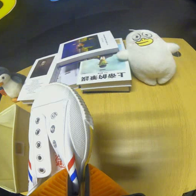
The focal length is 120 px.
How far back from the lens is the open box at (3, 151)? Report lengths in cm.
About 33.5 cm
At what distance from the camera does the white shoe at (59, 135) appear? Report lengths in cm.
About 12.0 cm
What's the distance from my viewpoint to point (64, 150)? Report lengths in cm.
About 11.0 cm
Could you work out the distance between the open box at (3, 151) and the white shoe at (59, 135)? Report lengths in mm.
About 429 mm
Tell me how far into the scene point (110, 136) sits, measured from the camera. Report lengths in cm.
About 35.3 cm
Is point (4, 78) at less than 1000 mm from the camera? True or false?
True
